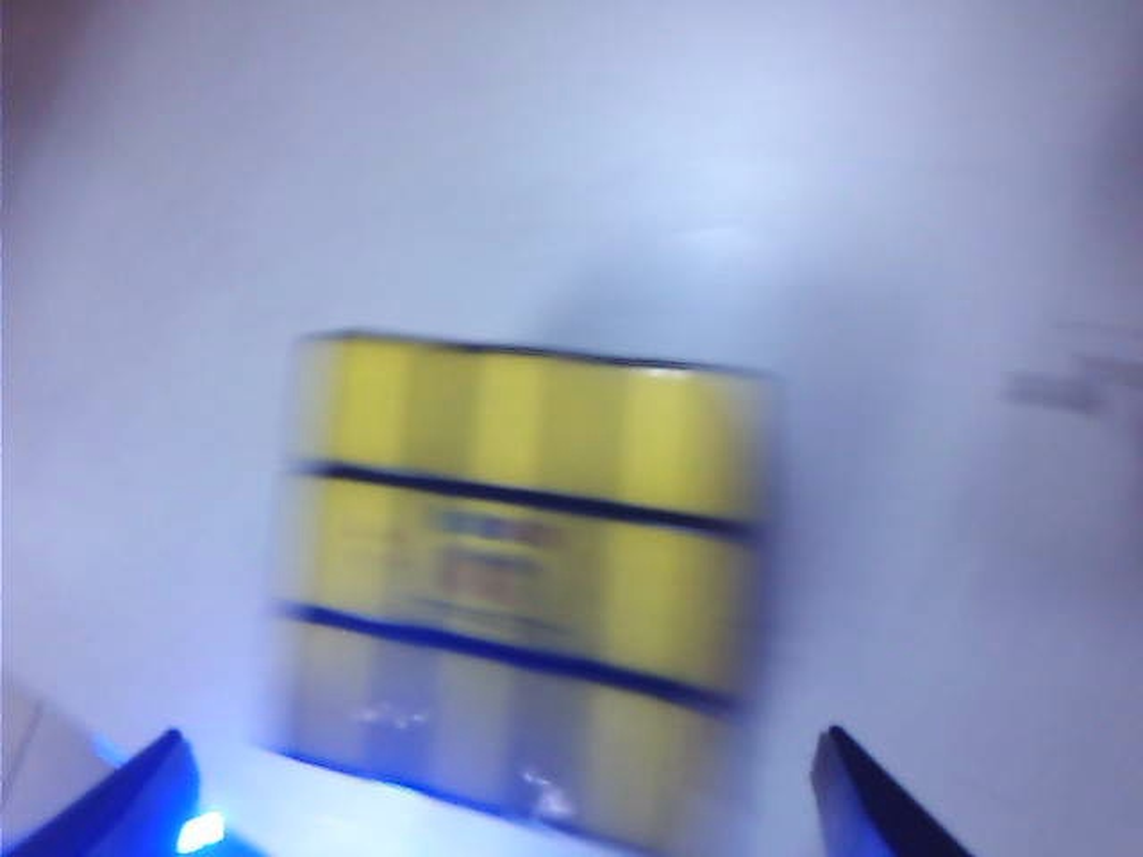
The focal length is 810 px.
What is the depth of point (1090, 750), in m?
0.134
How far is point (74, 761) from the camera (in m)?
0.184
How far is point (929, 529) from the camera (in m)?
0.144
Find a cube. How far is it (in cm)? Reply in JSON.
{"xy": [518, 591], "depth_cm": 10.3}
